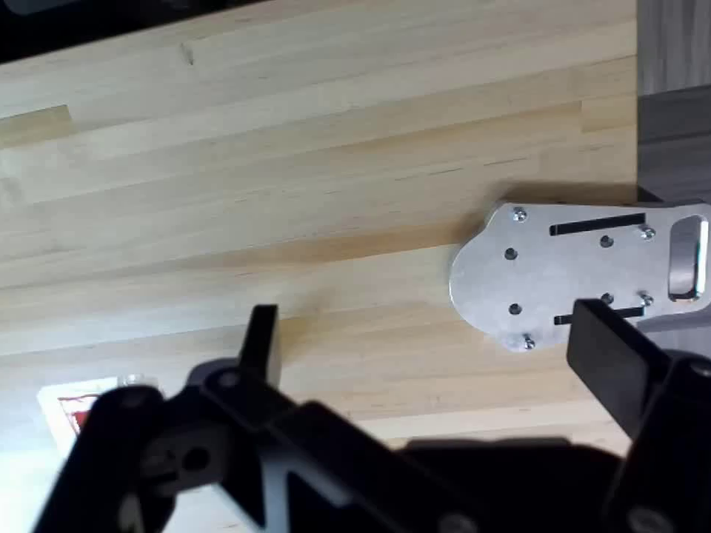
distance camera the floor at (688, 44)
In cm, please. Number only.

125.7

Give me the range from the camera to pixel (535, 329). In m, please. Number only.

0.637

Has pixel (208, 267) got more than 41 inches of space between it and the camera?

Nope.

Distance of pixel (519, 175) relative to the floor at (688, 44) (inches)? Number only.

38.0

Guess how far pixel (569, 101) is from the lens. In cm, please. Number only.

55.5

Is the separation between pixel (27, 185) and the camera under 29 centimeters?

Nope.

